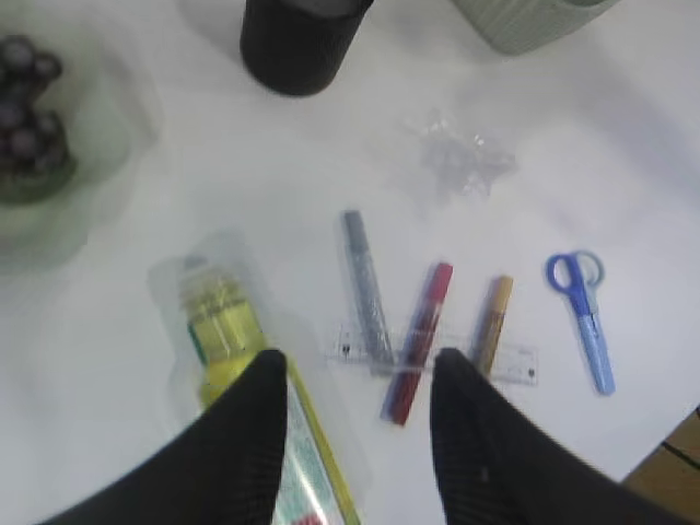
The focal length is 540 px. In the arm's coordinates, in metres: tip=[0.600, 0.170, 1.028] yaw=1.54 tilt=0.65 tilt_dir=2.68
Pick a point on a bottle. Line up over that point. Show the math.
Bottle: pixel (224, 329)
Spot straight below the gripper: (239, 369)
Offset right in the image ≈ -0.015 m
Offset up in the image ≈ 0.025 m
Image right, in the arm's axes = (cos(yaw), sin(yaw)) = (cos(1.54), sin(1.54)) = (0.031, 1.000)
Image up, in the arm's axes = (-sin(yaw), cos(yaw)) = (-1.000, 0.031)
Move = offset right * image right + offset up * image up = -0.015 * (0.031, 1.000) + 0.025 * (-1.000, 0.031) = (-0.025, -0.014) m
New position = tip + move = (0.600, 0.170) + (-0.025, -0.014) = (0.575, 0.156) m
Distance to move = sqrt((-0.025)^2 + (-0.014)^2) = 0.029 m
Lined up before moving (within 0.02 m)? 0.029 >= 0.02, so no
